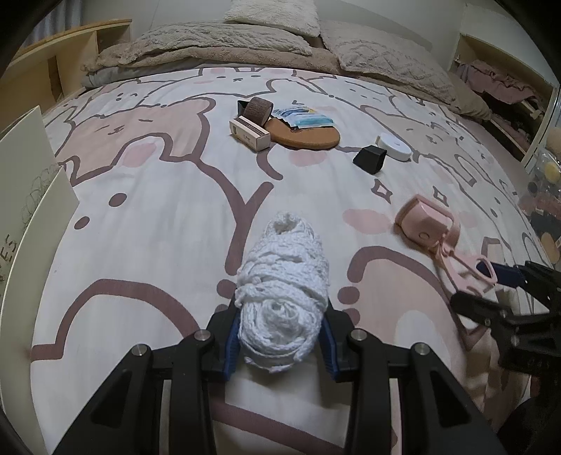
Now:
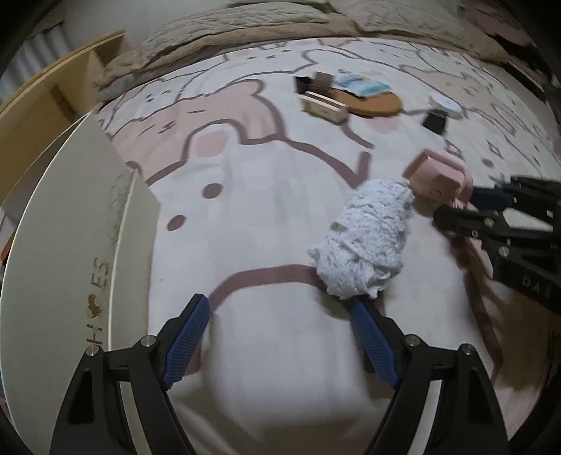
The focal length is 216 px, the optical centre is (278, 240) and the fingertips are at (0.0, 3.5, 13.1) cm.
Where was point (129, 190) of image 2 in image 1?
[50, 184]
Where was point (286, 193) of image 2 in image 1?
[170, 216]
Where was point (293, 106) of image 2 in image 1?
[227, 130]
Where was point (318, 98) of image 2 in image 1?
[246, 123]
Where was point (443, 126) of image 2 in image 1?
[378, 165]
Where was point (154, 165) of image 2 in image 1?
[89, 164]
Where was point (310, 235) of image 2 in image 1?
[174, 261]
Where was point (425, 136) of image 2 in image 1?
[351, 174]
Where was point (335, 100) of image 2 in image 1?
[261, 127]
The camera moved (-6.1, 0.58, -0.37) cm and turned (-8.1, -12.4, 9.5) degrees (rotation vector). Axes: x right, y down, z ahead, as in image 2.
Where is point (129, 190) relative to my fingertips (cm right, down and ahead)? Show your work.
In image 1: (50, 184)
Lens distortion: too large to triangulate
Depth ≈ 14.0 cm
Right of the camera ≈ -12.0 cm
Down from the camera ≈ -4.0 cm
From the fingertips = (right, down, depth) − fingertips = (-12.0, -4.0, 14.0) − (0.0, 3.5, 13.1) = (-12.0, -7.5, 0.9) cm
Between the fingers? no
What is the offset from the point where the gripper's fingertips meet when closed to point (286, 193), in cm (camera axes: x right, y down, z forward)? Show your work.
In image 1: (170, 216)
Lens distortion: too large to triangulate
Depth ≈ 17.0 cm
Right of the camera = (x − centre x) × depth ÷ focal length = (286 − 278) × 17.0 ÷ 216 = 0.6 cm
Down from the camera = (y − centre y) × depth ÷ focal length = (193 − 240) × 17.0 ÷ 216 = -3.7 cm
From the fingertips = (right, down, depth) − fingertips = (0.6, -3.7, 17.0) − (0.0, 3.5, 13.1) = (0.6, -7.2, 3.9) cm
Between the fingers? no
